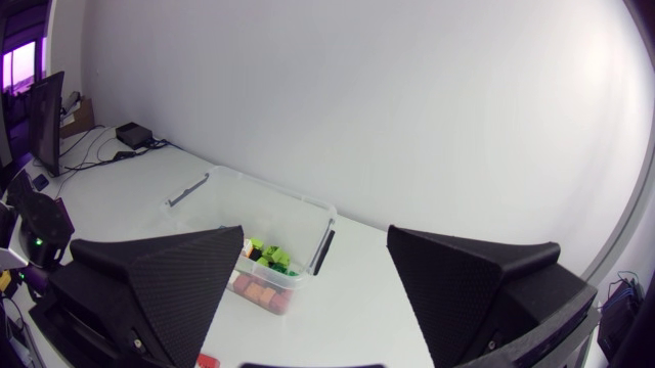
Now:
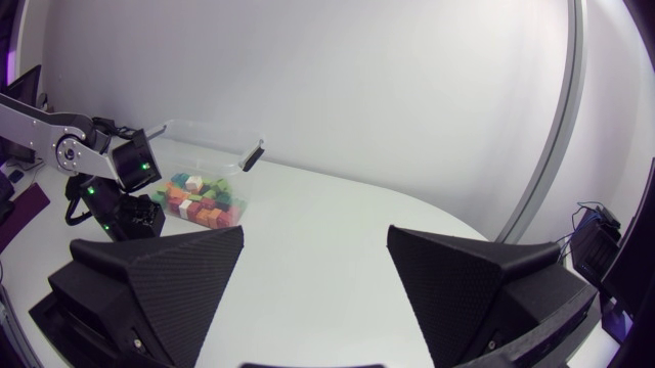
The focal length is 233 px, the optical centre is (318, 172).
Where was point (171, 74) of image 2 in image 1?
[216, 93]
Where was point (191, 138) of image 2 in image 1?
[240, 194]
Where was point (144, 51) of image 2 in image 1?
[185, 61]
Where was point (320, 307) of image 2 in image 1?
out of view
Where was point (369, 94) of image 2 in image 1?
[455, 154]
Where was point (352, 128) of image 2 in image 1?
[429, 189]
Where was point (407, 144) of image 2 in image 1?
[483, 211]
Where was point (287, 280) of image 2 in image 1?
out of view
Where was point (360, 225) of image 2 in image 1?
hidden
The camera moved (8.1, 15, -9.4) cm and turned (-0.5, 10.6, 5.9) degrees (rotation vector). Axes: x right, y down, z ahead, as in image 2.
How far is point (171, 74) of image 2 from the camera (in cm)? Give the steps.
In image 1: (216, 93)
Lens distortion: too large to triangulate
Estimated depth ≈ 70.2 cm
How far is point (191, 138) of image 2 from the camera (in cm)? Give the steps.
In image 1: (240, 194)
Lens distortion: too large to triangulate
Estimated depth ≈ 53.1 cm
